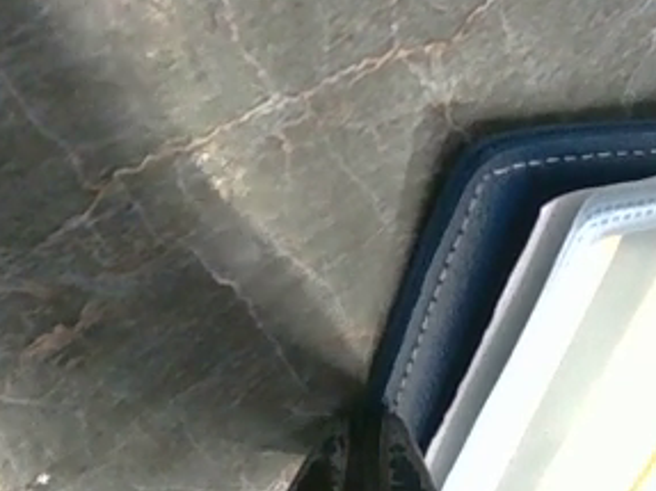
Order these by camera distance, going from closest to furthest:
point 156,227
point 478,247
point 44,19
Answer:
point 44,19 < point 156,227 < point 478,247

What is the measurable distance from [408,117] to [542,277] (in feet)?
0.113

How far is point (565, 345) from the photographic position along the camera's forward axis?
14.9 centimetres

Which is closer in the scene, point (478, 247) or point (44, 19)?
point (44, 19)

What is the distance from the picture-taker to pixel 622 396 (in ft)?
0.552

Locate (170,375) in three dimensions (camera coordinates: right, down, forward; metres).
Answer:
(-0.019, 0.016, 0.121)

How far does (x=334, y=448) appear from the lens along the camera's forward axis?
12.3 centimetres

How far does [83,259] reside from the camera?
103mm

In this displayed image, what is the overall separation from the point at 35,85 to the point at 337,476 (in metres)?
0.054

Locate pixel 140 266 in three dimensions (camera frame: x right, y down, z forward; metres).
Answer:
(-0.020, 0.002, 0.108)

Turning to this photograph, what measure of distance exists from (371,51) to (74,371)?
0.049m

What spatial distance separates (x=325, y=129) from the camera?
0.109 meters

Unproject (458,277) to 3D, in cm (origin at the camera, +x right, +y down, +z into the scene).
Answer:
(1.8, 0.4, 13.4)

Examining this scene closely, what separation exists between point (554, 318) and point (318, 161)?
0.050 m

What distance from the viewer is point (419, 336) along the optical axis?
13.9cm

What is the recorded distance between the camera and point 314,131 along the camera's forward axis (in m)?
0.108

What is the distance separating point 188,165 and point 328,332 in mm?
38

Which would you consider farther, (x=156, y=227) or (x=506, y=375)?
(x=506, y=375)

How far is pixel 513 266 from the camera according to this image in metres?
0.138

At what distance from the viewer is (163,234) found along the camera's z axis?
0.350 ft

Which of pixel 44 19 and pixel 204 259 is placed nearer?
pixel 44 19

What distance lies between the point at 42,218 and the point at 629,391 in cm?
11.0

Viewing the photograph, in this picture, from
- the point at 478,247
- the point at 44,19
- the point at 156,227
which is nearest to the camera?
the point at 44,19
